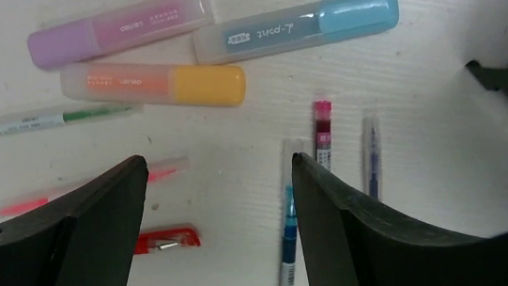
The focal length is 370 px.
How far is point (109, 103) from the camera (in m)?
0.242
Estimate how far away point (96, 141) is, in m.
0.248
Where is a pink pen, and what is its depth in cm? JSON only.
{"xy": [160, 169], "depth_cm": 24.6}
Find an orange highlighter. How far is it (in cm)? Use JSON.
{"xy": [139, 83], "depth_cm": 22.4}
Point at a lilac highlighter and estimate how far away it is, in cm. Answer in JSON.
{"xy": [178, 12], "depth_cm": 22.1}
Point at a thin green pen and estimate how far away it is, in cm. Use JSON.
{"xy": [45, 120], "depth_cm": 24.7}
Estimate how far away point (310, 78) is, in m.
0.226
